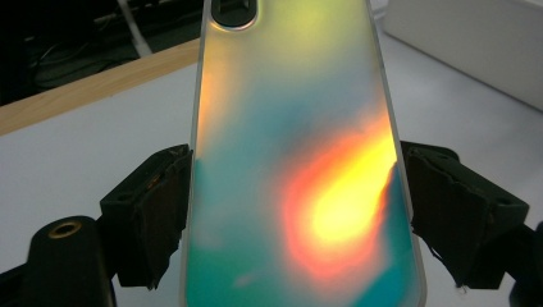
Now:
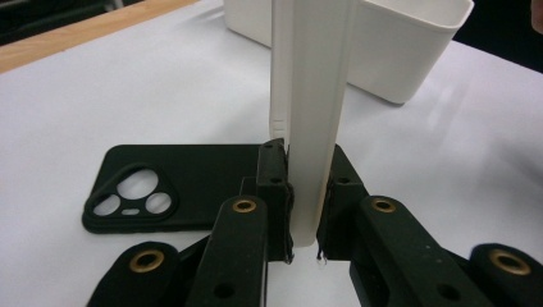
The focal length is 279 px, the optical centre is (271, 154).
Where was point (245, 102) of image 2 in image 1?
[400, 103]
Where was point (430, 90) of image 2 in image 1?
out of view
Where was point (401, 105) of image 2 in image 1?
out of view
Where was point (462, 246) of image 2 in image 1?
out of view
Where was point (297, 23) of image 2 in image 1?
moved
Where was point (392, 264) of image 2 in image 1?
on the gripper
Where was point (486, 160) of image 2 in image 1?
out of view
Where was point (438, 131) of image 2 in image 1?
out of view
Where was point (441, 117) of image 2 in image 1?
out of view
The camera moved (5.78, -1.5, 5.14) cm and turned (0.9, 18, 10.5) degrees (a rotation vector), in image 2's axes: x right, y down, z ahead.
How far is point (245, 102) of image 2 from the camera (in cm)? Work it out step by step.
Same point in image 1: (400, 103)
Lens distortion: small
Without the rotation = (400, 103) rotated by (-0.9, -18, -10.5) degrees = (295, 98)
Parallax in x = 295 - 245 = 50 px
Pixels from centre = 295 - 271 = 24 px
Depth = (focal length * move right - pixels from centre * move ahead) / parallax = (279 * 5.78 - 24 * 5.14) / 50 = (1612.62 - 123.36) / 50 = 1489.26 / 50 = 29.8 cm
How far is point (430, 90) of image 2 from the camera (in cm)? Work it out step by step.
Same point in image 1: out of view, so can't triangulate
Depth by eye: about 34.5 cm
